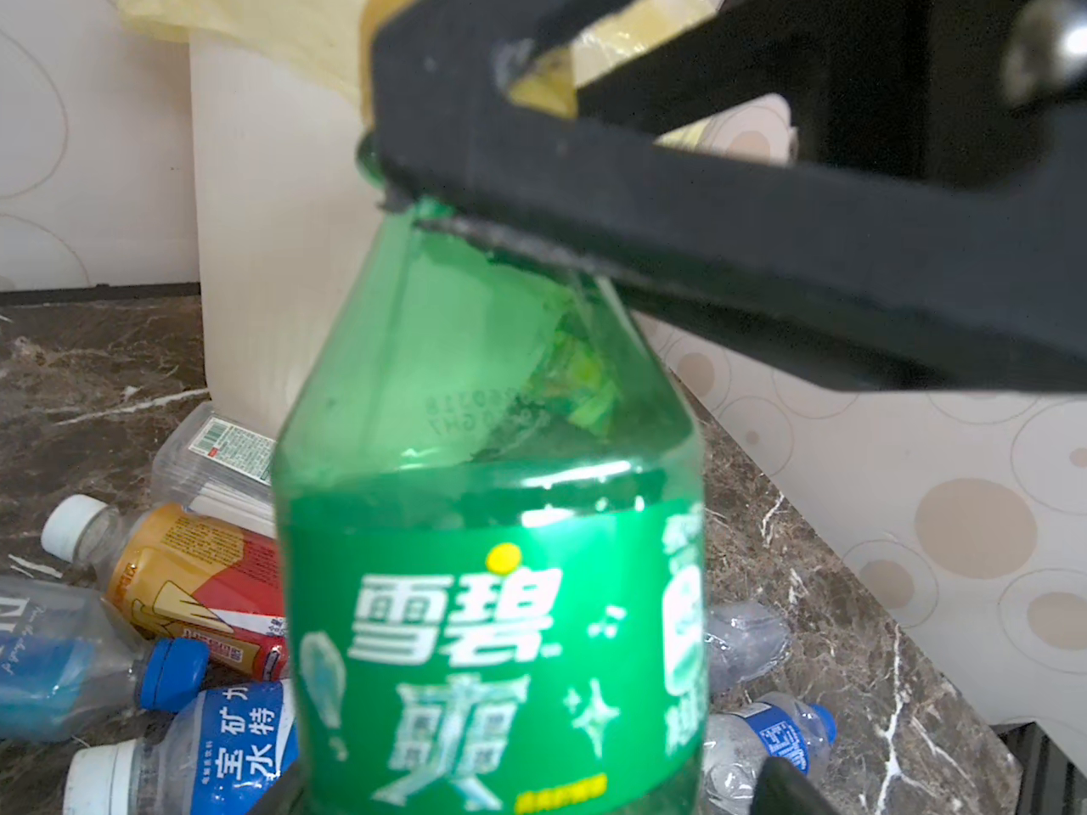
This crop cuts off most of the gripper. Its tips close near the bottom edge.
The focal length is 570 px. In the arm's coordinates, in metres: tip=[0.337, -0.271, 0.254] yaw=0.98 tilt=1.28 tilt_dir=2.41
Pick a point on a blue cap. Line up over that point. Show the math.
Blue cap: at (177, 668)
Spot straight below the gripper: (536, 794)
Error right in the picture ≈ -0.090 m
Error up in the picture ≈ 0.094 m
Picture right, in the arm's axes = (cos(yaw), sin(yaw)) = (cos(0.98), sin(0.98)) = (0.557, 0.830)
Picture up, in the arm's axes = (-sin(yaw), cos(yaw)) = (-0.830, 0.557)
Move = error right × picture right + error up × picture up = -0.090 × (0.557, 0.830) + 0.094 × (-0.830, 0.557) = (-0.128, -0.022) m
New position = tip + move = (0.337, -0.271) + (-0.128, -0.022) = (0.209, -0.293) m
Distance to move = √((-0.128)² + (-0.022)²) = 0.130 m
Already lined up (within 0.02 m)? 0.130 ≥ 0.02, so no
